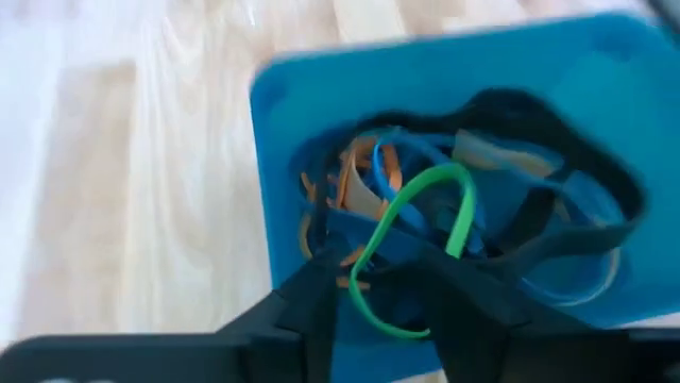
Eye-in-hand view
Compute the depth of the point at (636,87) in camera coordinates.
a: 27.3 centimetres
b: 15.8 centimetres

b

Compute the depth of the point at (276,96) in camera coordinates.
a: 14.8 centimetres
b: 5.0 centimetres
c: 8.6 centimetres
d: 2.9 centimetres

a

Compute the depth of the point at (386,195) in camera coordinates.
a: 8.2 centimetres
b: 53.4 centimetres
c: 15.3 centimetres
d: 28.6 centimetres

c

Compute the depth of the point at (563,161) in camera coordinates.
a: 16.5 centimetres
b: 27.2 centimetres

a

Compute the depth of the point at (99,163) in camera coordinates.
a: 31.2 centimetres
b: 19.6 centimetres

b

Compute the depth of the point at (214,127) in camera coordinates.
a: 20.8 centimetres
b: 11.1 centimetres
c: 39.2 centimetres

a

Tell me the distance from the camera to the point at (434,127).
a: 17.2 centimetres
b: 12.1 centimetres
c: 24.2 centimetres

a

